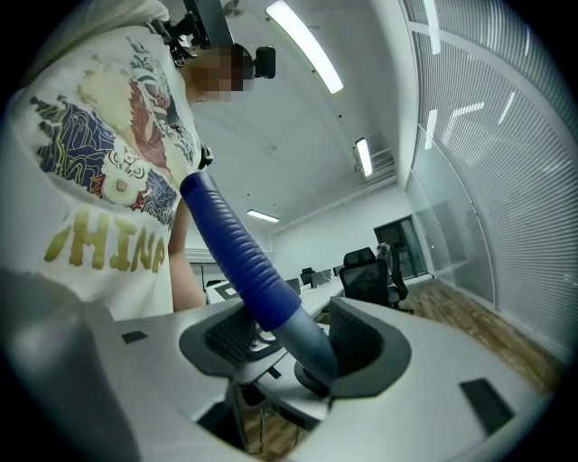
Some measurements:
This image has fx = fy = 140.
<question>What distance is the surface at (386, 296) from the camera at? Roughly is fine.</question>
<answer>Roughly 110 centimetres</answer>
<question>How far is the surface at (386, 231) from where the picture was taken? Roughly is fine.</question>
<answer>Roughly 356 centimetres</answer>
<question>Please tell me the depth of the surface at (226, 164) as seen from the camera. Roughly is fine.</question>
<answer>Roughly 271 centimetres</answer>
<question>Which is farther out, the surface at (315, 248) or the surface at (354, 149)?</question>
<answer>The surface at (315, 248)</answer>
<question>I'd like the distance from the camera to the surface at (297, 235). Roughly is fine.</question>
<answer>Roughly 508 centimetres</answer>
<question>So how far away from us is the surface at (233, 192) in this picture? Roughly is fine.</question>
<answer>Roughly 354 centimetres</answer>
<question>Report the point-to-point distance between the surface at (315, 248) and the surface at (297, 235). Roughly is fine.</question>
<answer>Roughly 89 centimetres</answer>
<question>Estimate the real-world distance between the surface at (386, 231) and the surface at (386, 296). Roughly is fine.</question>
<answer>Roughly 315 centimetres</answer>
